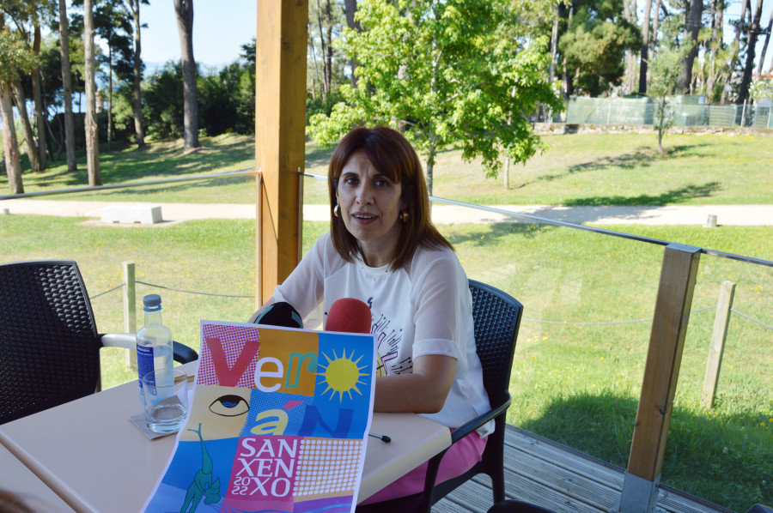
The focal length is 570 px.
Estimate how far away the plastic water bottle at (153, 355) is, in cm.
105.3
